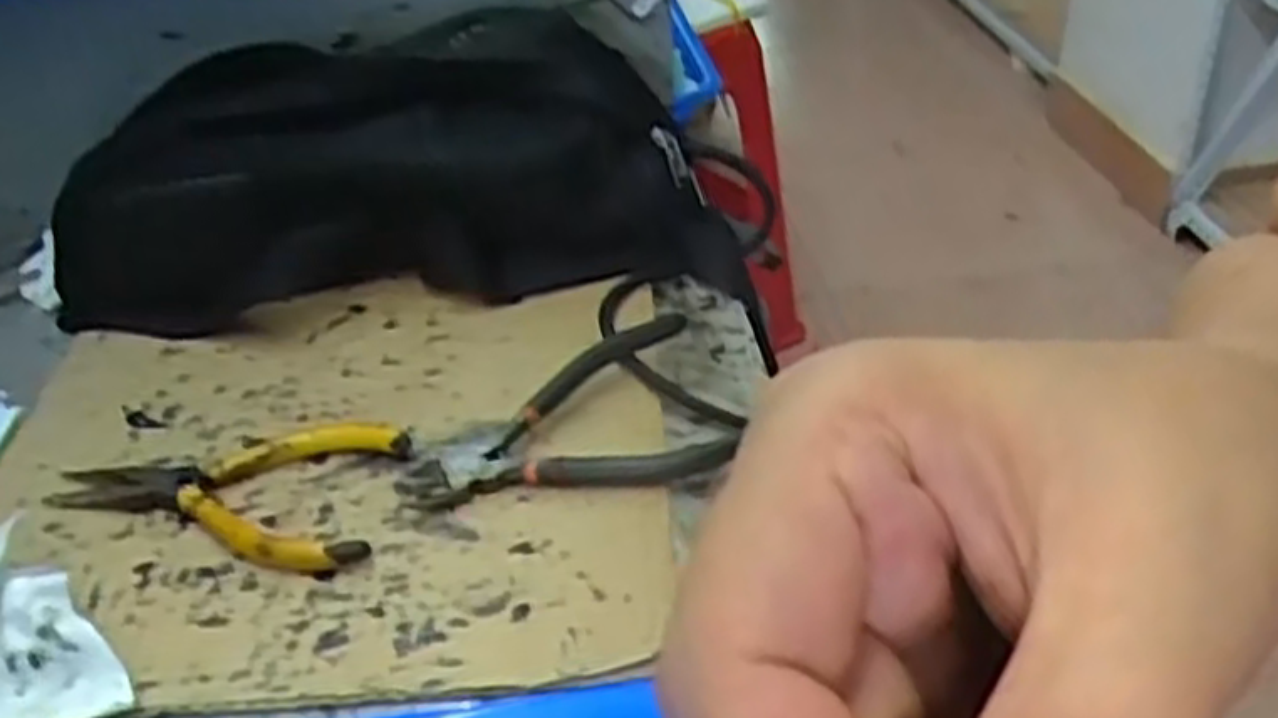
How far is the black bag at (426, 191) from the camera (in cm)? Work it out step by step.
Edge pixels: (55, 209), (751, 251)
Real size across the view ≈ 30.4 cm
Size in pixels = √((751 − 55)² + (251 − 209)²) = 697 px
Focal length ≈ 1220 px
Depth = focal length × real size ÷ size in pixels = 1220 × 30.4 ÷ 697 = 53.2 cm
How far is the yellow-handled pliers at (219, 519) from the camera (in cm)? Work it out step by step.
Edge pixels: (43, 501), (410, 435)
Real size across the view ≈ 13.3 cm
Size in pixels = √((410 − 43)² + (501 − 435)²) = 373 px
Depth = focal length × real size ÷ size in pixels = 1220 × 13.3 ÷ 373 = 43.5 cm
